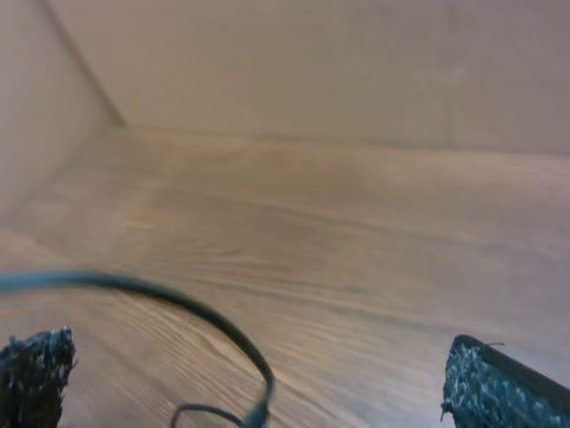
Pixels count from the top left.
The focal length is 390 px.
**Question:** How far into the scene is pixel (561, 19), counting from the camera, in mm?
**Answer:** 387 millimetres.

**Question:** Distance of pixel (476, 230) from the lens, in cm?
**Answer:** 44.0 centimetres.

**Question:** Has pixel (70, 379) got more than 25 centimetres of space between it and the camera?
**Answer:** Yes.

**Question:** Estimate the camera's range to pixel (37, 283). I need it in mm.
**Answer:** 641 millimetres.

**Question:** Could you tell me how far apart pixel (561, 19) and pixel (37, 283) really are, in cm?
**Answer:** 80.5 centimetres.

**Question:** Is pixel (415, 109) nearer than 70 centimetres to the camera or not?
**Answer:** Yes.

